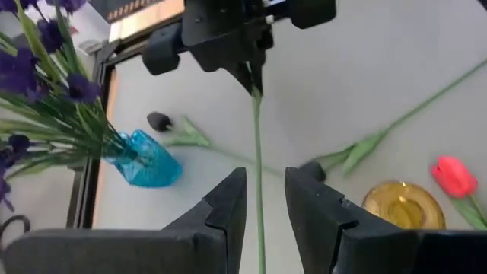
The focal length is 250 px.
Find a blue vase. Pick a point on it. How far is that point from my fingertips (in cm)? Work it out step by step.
Where the fingertips would meet: at (268, 182), depth ≈ 11.0 cm
Blue vase: at (153, 170), depth ≈ 36.7 cm
Ahead = object depth − fingertip depth = 36.7 − 11.0 = 25.7 cm
Right of the fingertips ≈ -14.8 cm
Down from the fingertips ≈ 2.8 cm
Straight-line distance = √(ahead² + right² + down²) = √(25.7² + (-14.8)² + 2.8²) = 29.8 cm
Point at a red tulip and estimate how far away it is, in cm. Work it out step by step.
Location: (455, 180)
Edges: (443, 188), (465, 166)
Size in the image = √((465 − 443)² + (188 − 166)²) = 31 px
Physical size ≈ 3.4 cm
Depth = focal length × physical size ÷ size in the image = 250 × 3.4 ÷ 31 = 27.4 cm
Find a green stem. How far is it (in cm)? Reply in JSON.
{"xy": [256, 92], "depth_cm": 28.1}
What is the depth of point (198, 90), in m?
0.49
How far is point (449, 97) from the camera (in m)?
0.33
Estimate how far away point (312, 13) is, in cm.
20.3
